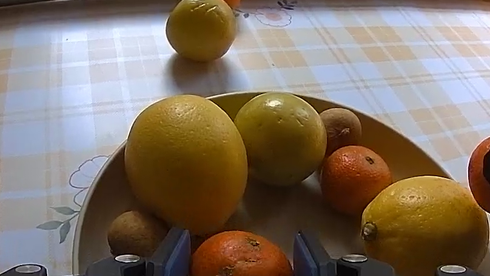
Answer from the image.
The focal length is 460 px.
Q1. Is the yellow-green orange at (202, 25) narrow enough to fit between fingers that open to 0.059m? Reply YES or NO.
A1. YES.

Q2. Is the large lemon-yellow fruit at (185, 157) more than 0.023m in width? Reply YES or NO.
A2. YES.

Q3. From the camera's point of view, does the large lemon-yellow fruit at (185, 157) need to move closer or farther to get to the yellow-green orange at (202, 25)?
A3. Farther.

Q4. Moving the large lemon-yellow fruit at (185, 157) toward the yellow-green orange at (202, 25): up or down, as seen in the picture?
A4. Up.

